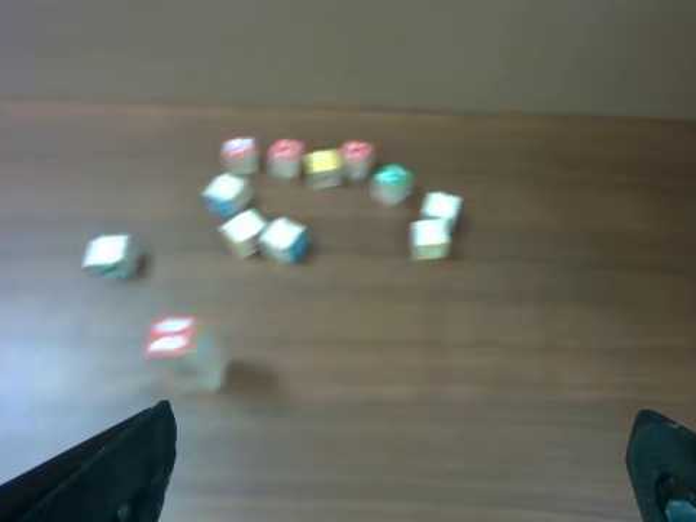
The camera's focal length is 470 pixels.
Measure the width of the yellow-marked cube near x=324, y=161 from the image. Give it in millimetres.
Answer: 42
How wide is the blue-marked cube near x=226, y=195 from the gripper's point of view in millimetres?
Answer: 41
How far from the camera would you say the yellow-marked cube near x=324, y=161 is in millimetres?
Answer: 535
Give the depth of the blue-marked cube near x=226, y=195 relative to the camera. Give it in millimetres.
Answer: 500
